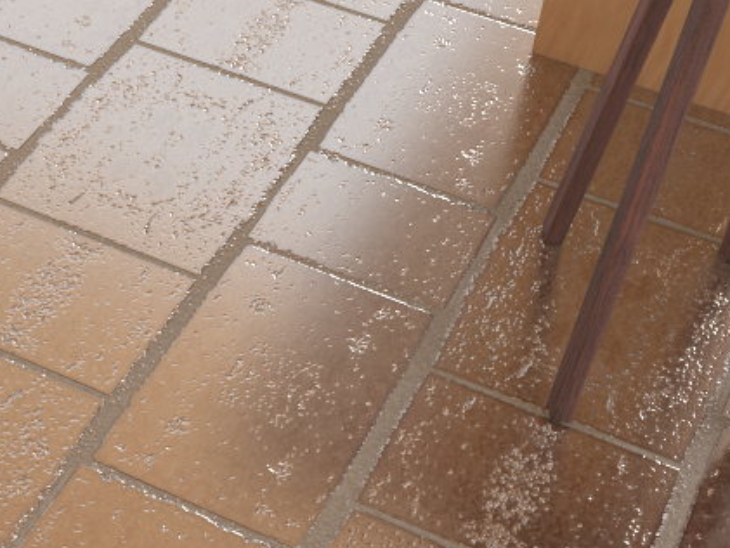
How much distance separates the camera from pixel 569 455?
2371 millimetres

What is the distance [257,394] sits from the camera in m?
2.38

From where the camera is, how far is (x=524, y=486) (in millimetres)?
2319

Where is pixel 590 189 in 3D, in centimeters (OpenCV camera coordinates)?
(40, -15, 281)

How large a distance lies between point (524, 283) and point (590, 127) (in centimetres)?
29

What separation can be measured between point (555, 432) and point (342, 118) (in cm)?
79

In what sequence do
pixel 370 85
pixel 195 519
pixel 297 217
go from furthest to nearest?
pixel 370 85
pixel 297 217
pixel 195 519

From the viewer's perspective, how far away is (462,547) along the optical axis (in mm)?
2226

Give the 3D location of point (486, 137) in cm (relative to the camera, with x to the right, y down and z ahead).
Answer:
(22, -25, 288)

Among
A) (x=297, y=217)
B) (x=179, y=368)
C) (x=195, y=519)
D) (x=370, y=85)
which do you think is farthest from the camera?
(x=370, y=85)

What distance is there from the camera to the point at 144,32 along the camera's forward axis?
9.88 feet

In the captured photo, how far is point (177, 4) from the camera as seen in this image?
309 cm

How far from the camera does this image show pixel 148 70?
2927 millimetres

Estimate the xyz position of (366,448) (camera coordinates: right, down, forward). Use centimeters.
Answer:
(0, 26, 234)

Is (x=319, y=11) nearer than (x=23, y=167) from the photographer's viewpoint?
No

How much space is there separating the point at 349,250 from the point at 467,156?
341mm

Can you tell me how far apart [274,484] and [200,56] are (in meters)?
1.04

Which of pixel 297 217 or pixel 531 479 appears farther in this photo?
pixel 297 217

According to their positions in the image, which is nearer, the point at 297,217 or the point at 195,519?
the point at 195,519

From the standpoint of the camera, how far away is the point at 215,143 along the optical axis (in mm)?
2797

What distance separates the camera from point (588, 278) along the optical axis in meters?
2.65

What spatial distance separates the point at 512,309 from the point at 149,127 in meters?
0.75

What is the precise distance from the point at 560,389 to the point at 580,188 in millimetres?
380
